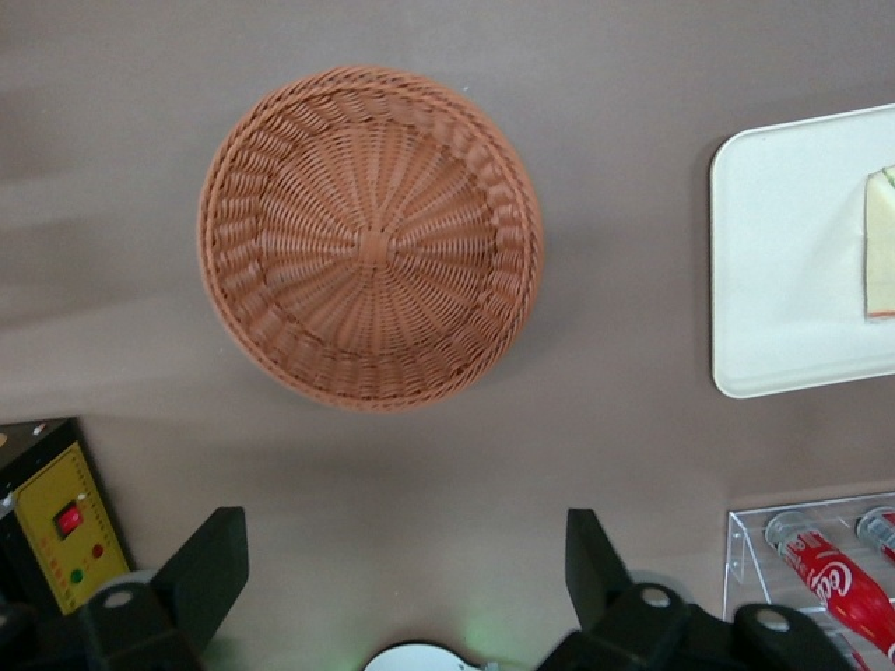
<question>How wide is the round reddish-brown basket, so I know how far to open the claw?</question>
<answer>11.3in</answer>
